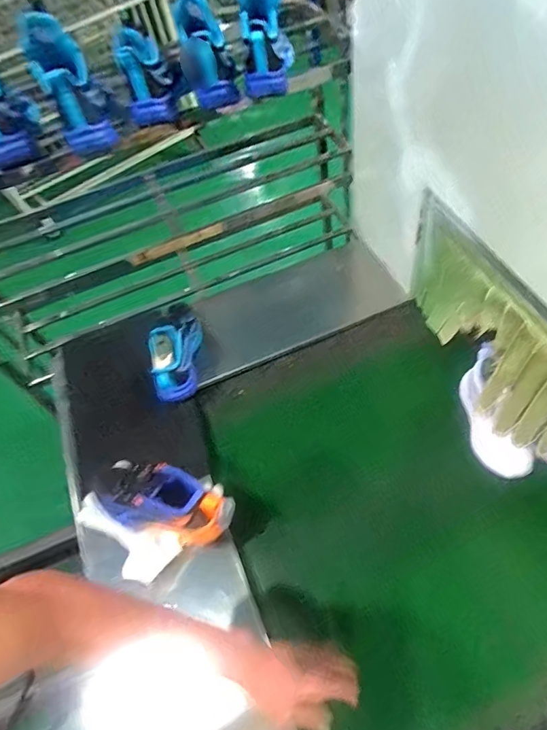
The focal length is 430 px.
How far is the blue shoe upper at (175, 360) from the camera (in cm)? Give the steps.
Edge pixels: (175, 324), (175, 403)
Physical size ≈ 15.5 cm
Size in pixels = 403 - 324 = 79 px
Distance from the camera = focal length × physical size / size in pixels = 430 × 15.5 / 79 = 84.4 cm
